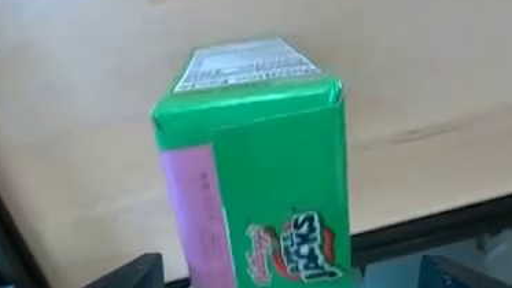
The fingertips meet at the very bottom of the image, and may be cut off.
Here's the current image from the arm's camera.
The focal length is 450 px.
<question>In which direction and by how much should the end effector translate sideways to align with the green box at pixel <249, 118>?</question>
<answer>left 12 millimetres</answer>
